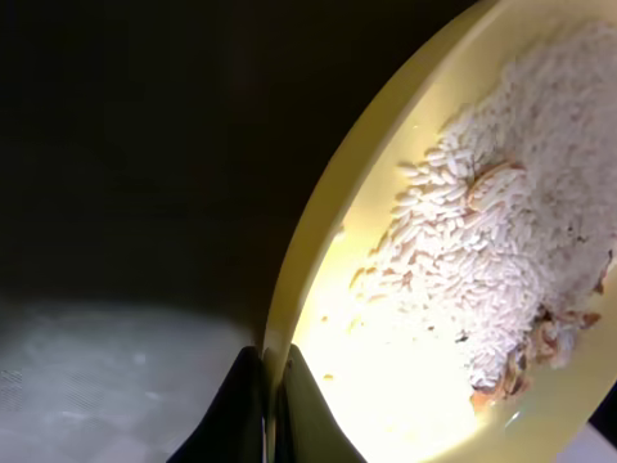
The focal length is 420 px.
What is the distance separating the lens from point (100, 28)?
71mm

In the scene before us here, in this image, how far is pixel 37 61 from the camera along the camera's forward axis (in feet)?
0.222

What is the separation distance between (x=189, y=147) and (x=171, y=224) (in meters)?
0.018

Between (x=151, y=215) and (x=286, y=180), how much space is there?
0.034 metres

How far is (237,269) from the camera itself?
10.7cm

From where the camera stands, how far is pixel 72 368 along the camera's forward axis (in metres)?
0.091

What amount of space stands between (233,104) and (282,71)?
14 mm

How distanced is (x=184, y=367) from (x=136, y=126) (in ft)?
0.209

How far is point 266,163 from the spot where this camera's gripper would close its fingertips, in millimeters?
51

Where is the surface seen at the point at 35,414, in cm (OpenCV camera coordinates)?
(-6.3, 4.2, 9.0)

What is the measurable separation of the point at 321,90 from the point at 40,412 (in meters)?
0.100

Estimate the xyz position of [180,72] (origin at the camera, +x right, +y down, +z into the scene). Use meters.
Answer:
(-0.026, -0.032, 0.081)

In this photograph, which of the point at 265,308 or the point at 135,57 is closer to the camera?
the point at 135,57

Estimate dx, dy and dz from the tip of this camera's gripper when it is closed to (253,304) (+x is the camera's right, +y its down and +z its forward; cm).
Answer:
(-0.5, -1.4, 2.0)

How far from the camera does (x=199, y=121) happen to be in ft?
0.285

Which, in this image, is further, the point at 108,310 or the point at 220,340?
the point at 220,340

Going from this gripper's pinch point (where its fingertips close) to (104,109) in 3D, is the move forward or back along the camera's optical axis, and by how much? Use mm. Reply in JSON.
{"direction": "back", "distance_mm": 18}

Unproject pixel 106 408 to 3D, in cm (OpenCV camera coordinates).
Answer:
(-5.1, 4.4, 9.9)

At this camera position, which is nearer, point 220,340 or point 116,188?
point 116,188

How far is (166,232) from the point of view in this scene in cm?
9.3

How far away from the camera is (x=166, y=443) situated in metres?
0.115

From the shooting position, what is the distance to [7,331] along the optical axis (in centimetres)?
8.1

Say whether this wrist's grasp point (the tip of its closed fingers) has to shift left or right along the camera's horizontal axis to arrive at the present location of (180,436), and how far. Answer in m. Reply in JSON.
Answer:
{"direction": "left", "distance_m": 0.027}

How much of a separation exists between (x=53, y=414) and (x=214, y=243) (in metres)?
0.055

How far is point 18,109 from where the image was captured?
0.069 meters
